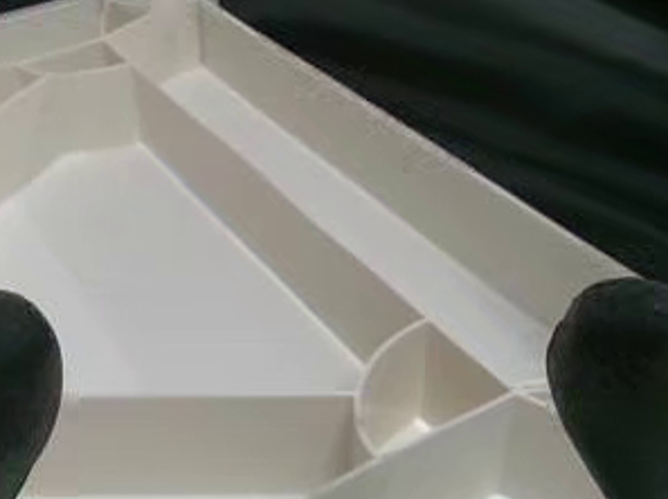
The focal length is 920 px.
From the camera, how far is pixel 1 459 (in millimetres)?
81

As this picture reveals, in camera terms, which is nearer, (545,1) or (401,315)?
(401,315)

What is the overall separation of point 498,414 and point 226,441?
61 millimetres

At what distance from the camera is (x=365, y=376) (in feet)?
0.719

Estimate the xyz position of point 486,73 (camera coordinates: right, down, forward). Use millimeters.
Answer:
(65, -77, 415)

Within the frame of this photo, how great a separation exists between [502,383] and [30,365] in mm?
147

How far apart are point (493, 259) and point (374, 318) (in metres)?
0.046

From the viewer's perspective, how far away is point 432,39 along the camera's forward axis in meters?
0.446

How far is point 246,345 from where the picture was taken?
251 millimetres

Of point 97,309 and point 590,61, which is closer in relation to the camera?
point 97,309

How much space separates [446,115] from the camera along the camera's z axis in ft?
1.246

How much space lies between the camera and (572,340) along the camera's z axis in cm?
10.0

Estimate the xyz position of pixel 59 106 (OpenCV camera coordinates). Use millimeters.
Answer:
(-100, -52, 328)

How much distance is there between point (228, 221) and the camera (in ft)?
0.987

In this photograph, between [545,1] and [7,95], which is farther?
[545,1]

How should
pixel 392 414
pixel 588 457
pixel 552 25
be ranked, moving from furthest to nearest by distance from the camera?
pixel 552 25, pixel 392 414, pixel 588 457

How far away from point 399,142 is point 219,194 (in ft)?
0.201

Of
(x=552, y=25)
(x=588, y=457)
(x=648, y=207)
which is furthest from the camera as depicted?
(x=552, y=25)

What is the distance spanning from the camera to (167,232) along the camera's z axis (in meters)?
0.299

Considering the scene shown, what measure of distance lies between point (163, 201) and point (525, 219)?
12.1cm

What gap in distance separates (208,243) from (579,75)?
204 millimetres

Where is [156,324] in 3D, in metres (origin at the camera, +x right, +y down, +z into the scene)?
(-0.051, 0.021, 0.257)

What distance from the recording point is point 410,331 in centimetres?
23.2
